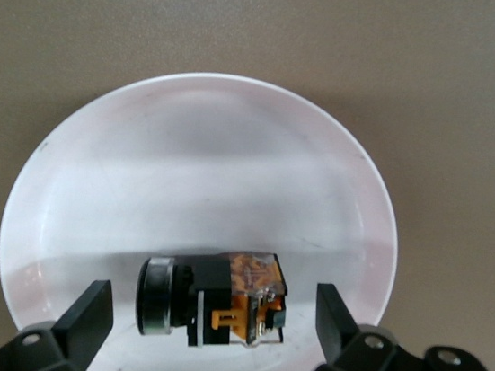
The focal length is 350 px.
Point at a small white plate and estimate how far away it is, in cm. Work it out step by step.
Pixel: (185, 163)
Edges: (2, 226), (394, 226)
Apparent size = 394 - 2 = 392 px
True size ≈ 17.7 cm
Distance from the camera = focal length · true size / apparent size = 350 · 17.7 / 392 = 15.8 cm
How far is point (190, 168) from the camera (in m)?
0.168
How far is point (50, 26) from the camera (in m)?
0.149
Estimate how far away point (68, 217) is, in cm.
16.8
